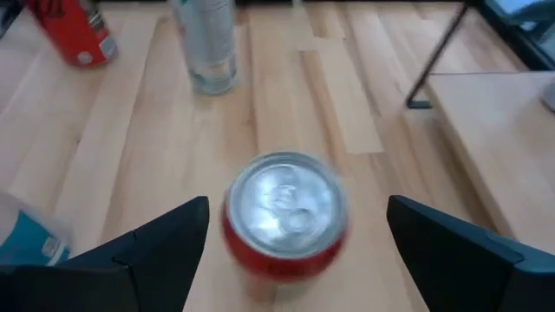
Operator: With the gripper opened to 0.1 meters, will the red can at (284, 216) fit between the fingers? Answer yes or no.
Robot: yes
